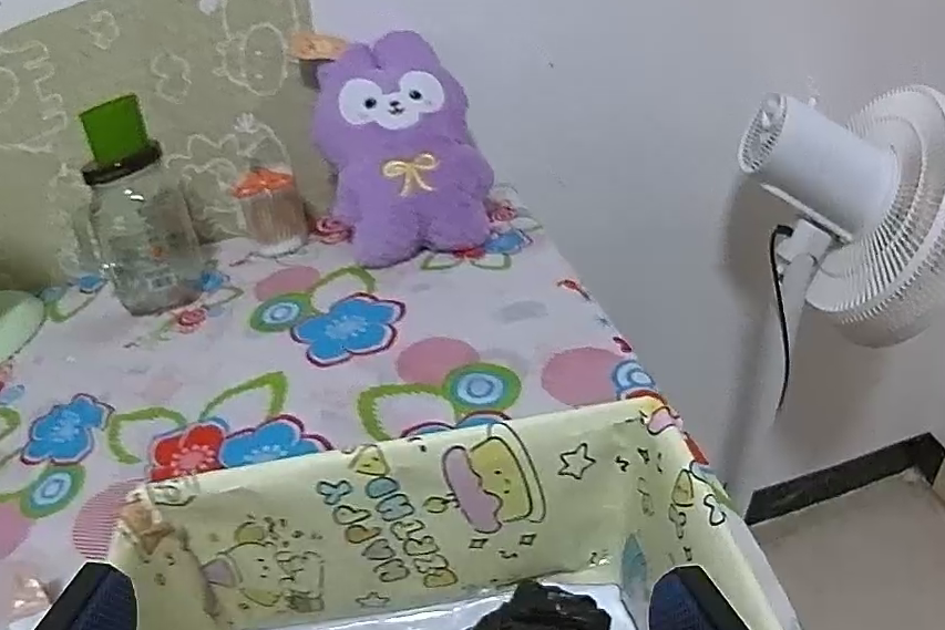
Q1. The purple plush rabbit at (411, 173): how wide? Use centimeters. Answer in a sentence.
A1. The purple plush rabbit at (411, 173) is roughly 12.0 cm across.

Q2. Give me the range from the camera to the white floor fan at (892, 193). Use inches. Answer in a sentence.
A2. Along the camera's viewing axis, the white floor fan at (892, 193) is 20.2 in out.

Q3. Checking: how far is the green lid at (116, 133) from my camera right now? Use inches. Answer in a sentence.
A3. The green lid at (116, 133) has a depth from the camera of 19.6 in.

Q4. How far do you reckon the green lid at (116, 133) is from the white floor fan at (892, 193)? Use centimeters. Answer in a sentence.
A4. The straight-line distance between the green lid at (116, 133) and the white floor fan at (892, 193) is 71.0 cm.

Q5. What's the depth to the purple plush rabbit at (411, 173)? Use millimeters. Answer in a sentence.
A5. The z-distance from the camera to the purple plush rabbit at (411, 173) is 541 mm.

